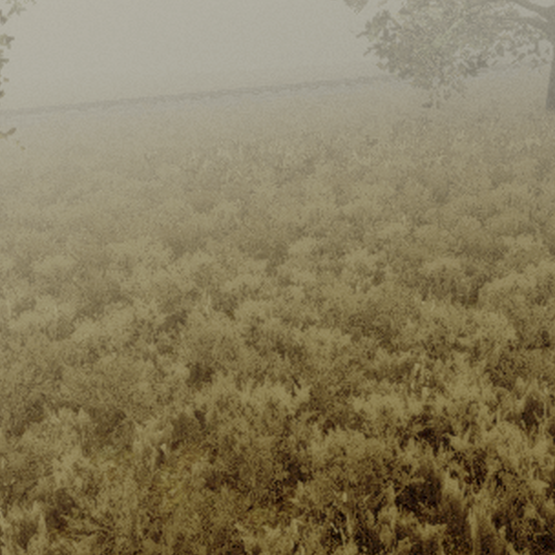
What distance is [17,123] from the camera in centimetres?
2601

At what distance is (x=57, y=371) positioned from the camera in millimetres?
6427

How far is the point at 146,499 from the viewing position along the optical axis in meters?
4.60

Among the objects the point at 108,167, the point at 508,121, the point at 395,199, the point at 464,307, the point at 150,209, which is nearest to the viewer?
the point at 464,307

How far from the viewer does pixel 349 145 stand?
1569 cm

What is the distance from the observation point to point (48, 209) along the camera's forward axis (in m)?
12.5

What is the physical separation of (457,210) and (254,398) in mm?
6259

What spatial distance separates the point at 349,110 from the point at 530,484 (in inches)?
840

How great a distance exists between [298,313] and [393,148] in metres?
8.87

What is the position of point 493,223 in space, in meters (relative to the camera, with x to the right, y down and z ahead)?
(3.28, -0.86, 8.69)

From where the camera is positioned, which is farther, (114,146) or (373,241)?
(114,146)

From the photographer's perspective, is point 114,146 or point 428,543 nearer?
point 428,543

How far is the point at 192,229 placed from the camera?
10022 mm

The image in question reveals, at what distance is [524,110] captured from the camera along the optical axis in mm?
19576

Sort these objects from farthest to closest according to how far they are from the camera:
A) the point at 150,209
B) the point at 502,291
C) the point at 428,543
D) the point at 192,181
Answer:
the point at 192,181, the point at 150,209, the point at 502,291, the point at 428,543

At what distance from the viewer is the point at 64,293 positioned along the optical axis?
26.5 ft

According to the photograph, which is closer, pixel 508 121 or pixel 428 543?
pixel 428 543

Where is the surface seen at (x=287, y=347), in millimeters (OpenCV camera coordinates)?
(120, 714, 6525)

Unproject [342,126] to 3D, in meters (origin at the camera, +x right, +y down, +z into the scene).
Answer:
(2.06, -4.82, 17.85)

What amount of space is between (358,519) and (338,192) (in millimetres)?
7758

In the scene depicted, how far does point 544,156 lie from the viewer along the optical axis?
12.7 meters

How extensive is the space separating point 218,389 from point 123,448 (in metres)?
1.11
